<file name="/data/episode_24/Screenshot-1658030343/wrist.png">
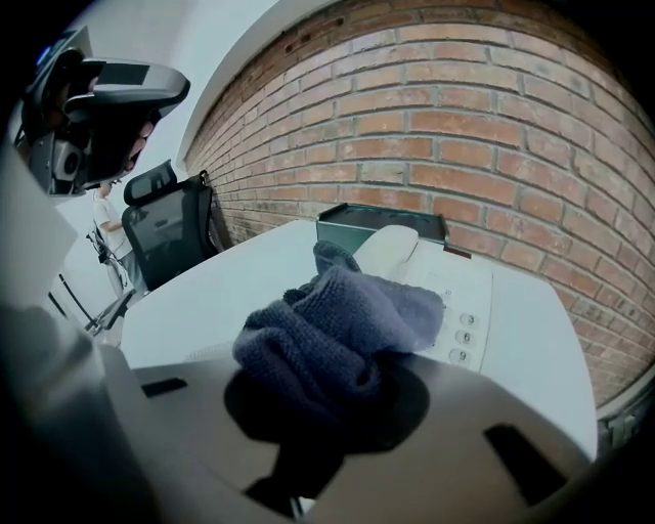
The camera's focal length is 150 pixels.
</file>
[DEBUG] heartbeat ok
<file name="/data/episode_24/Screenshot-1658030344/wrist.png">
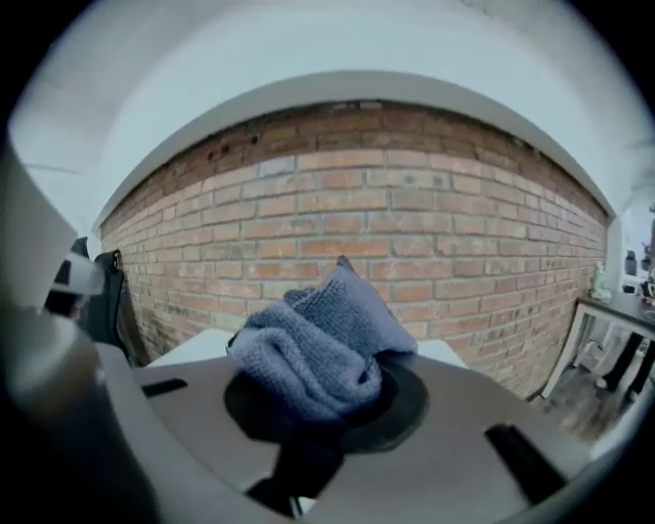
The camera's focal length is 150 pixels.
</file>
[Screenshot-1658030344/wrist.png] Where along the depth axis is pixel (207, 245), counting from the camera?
45.0 centimeters
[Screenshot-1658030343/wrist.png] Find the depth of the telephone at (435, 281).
14.1 centimeters
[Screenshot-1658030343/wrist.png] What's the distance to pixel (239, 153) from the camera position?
62.7 centimeters
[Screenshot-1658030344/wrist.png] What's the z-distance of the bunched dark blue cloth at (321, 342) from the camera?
7.0 centimeters
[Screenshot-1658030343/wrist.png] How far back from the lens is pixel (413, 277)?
15.0 centimeters
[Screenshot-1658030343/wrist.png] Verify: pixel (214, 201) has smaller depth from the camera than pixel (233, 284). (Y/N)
N
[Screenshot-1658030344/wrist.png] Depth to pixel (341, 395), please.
6.0 centimeters
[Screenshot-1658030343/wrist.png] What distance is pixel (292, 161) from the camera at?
47.0 centimeters
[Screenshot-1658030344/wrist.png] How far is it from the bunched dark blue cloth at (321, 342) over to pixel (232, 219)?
50.2 centimeters
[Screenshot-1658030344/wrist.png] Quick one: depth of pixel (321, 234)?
39.9 centimeters
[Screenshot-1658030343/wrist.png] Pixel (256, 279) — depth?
27.9 centimeters
